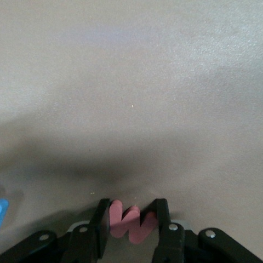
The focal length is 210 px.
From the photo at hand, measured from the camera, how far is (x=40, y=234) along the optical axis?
111mm

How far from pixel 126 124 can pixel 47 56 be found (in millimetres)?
72

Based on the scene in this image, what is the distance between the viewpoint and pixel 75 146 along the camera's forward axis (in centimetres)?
15.7

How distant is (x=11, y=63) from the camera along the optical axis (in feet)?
0.507

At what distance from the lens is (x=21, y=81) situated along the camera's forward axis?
15.5 cm

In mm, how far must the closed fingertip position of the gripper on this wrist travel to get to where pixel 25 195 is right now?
82

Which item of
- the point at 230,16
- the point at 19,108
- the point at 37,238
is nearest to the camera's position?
the point at 37,238

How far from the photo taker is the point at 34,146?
6.29 inches

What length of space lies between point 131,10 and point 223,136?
10.6 centimetres

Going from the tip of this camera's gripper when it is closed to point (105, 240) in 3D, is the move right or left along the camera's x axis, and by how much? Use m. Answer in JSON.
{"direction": "left", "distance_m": 0.019}

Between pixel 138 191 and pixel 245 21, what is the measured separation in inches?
5.46

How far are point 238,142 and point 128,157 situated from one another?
7.9 centimetres

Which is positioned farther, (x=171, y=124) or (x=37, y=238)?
(x=171, y=124)

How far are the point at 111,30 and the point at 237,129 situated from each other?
0.362 feet

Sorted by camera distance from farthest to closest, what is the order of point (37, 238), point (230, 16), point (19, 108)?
point (19, 108)
point (230, 16)
point (37, 238)

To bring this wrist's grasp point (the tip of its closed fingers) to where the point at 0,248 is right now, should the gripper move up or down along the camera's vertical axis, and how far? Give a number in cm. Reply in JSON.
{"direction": "down", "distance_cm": 3.2}

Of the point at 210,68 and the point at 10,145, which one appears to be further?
the point at 10,145

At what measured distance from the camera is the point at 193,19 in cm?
13.8

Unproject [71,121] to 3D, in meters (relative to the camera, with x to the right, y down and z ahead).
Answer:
(-0.043, -0.007, 0.155)

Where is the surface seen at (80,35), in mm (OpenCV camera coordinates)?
(-35, -66, 147)

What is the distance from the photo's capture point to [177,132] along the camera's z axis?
0.483ft

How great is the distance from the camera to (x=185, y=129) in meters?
0.147

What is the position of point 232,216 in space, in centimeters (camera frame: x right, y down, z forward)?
(7.4, 6.2, 15.0)

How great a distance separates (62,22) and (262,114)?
151 mm

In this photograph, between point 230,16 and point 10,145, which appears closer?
point 230,16

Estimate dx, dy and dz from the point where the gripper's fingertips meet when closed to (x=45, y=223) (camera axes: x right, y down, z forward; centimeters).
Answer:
(-6.7, 1.0, 0.2)

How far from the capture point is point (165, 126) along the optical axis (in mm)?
148
